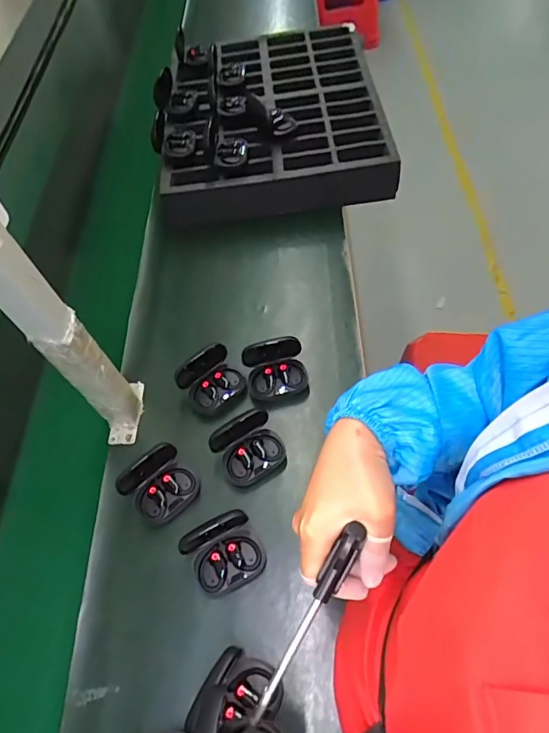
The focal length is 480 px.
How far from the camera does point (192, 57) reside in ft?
3.356

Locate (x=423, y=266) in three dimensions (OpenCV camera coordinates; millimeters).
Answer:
(557, -372, 1785)

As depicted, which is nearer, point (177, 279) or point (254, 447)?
point (254, 447)

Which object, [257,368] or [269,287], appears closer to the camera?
[257,368]

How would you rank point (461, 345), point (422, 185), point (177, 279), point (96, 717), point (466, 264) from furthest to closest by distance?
point (466, 264), point (422, 185), point (461, 345), point (177, 279), point (96, 717)

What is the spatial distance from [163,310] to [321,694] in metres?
0.581

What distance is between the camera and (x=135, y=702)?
0.544 meters

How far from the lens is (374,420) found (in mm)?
350

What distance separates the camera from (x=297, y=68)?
984 millimetres

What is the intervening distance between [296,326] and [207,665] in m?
0.481

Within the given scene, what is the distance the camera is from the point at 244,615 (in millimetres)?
568

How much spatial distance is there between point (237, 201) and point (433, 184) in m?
0.876

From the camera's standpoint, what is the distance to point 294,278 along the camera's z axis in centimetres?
83.4

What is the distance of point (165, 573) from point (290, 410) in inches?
10.77

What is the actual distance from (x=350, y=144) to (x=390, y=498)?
2.375 feet

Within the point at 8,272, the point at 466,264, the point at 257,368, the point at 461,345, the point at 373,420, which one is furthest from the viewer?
the point at 466,264

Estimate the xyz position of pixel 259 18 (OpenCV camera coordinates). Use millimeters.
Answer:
(-52, -1206, 1657)

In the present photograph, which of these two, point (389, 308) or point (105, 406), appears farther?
point (389, 308)

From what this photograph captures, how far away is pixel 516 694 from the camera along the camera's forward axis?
0.643ft

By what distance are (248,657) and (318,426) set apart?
30.3 cm

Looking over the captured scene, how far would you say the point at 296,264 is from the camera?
840mm

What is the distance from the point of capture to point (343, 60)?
974mm

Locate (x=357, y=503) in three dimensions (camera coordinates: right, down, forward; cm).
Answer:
(5.6, 9.3, 32.3)
